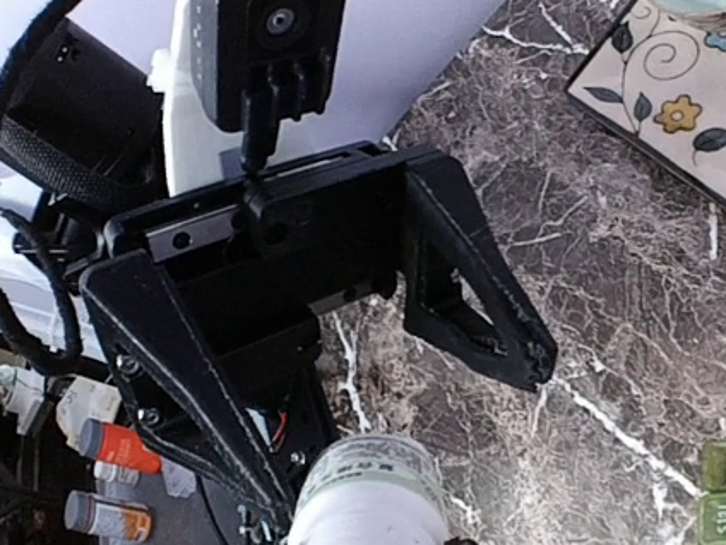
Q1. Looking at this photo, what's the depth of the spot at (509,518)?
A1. Approx. 14.2 inches.

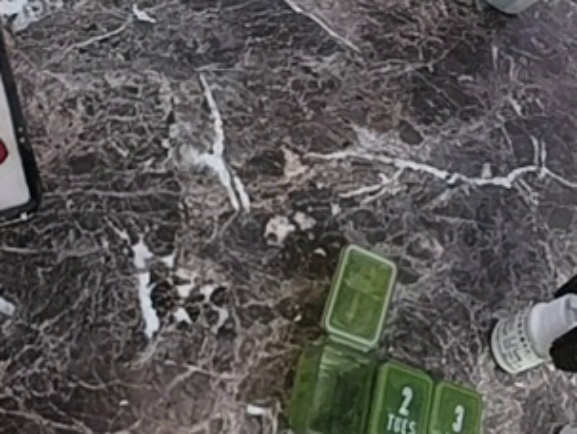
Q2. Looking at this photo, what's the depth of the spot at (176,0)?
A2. Approx. 12.4 inches.

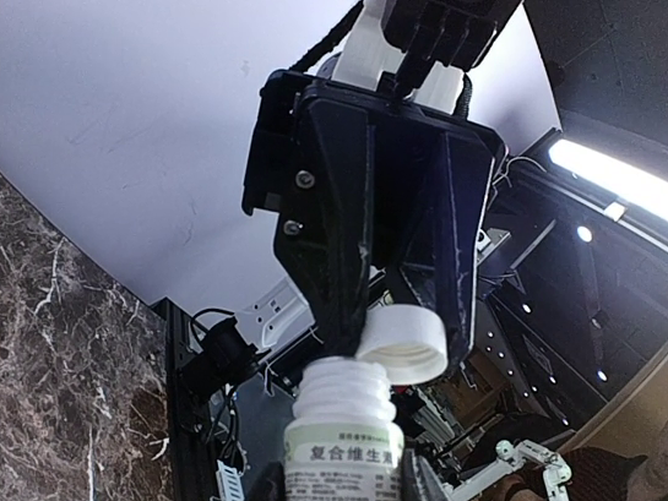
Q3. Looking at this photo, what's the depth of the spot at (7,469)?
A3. Approx. 9.6 inches.

